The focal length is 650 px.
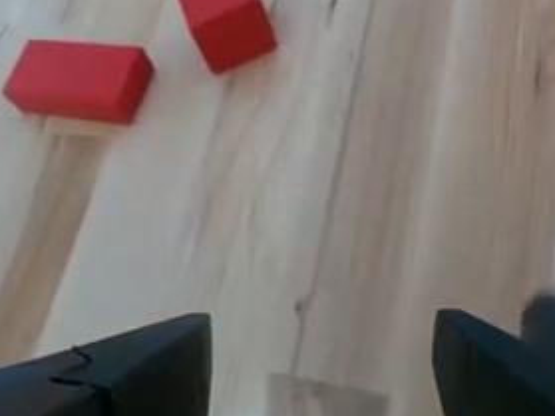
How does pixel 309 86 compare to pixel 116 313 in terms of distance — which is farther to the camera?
pixel 309 86

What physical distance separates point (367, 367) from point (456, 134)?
91 mm

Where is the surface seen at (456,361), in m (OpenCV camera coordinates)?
(0.026, 0.023, 0.094)

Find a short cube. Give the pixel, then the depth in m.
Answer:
(223,10), 0.253 m

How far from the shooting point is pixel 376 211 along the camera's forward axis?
230mm

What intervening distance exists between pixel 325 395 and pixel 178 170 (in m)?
0.11

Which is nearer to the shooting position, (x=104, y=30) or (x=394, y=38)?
(x=394, y=38)

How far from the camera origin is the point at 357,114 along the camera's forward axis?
250mm

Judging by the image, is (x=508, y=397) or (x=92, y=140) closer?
(x=508, y=397)

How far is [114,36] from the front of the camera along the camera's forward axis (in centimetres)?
30.3

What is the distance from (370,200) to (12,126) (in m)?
0.17

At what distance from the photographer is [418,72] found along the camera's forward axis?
9.91 inches

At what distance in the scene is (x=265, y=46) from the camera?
271mm

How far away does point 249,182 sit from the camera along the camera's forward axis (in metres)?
0.25

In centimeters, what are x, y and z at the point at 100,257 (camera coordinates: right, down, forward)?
(-6.9, 2.0, 25.0)

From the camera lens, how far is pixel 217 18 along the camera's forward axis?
0.832 ft

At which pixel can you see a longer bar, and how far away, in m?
[78,80], 0.273 m

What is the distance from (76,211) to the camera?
0.26 meters

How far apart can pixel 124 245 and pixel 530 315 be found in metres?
0.16
